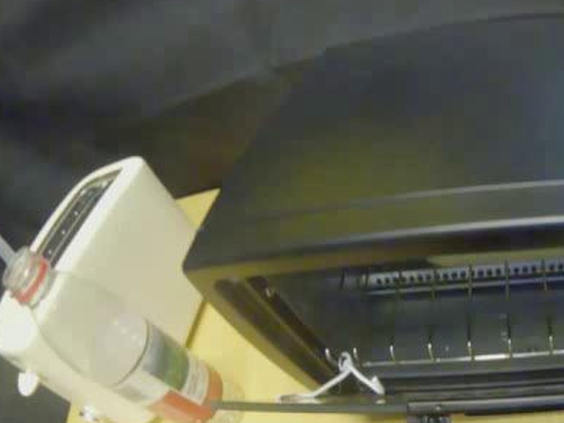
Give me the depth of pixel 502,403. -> Depth: 0.126 metres.
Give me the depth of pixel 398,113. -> Depth: 0.188 metres.
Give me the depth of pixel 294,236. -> Depth: 0.147 metres.
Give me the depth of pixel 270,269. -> Depth: 0.152 metres.
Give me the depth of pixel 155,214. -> Depth: 0.367 metres.
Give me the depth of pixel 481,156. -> Depth: 0.140 metres.
